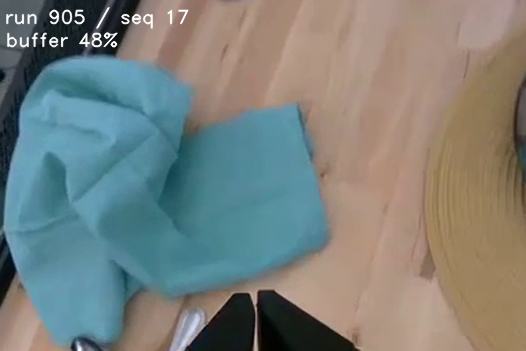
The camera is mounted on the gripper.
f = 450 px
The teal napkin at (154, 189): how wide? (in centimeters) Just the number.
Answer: 27.9
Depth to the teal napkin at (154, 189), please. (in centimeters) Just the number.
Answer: 36.5
